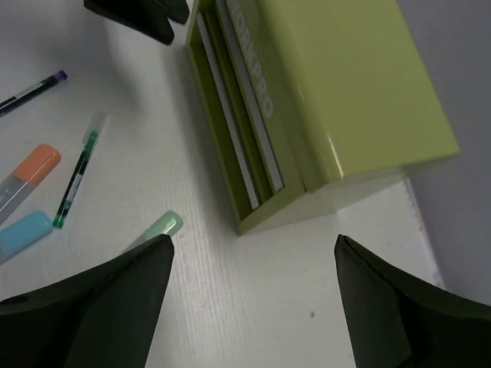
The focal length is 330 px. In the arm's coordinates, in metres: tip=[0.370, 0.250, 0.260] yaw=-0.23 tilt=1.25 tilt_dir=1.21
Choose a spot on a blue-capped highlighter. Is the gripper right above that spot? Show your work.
Blue-capped highlighter: pixel (32, 227)
Going straight down, the gripper lands at: (177, 289)
Error right in the picture ~ -0.144 m
Error up in the picture ~ 0.049 m
Picture right, in the arm's axes = (cos(yaw), sin(yaw)) = (cos(-0.23), sin(-0.23)) = (0.974, -0.228)
Picture up, in the arm's axes = (-sin(yaw), cos(yaw)) = (0.228, 0.974)
Move = error right * picture right + error up * picture up = -0.144 * (0.974, -0.228) + 0.049 * (0.228, 0.974) = (-0.129, 0.081) m
Target = tip + move = (0.370, 0.250) + (-0.129, 0.081) = (0.241, 0.331) m
Distance to move = sqrt((-0.129)**2 + 0.081**2) = 0.152 m
Lined up (within 0.02 m)? 0.152 >= 0.02, so no
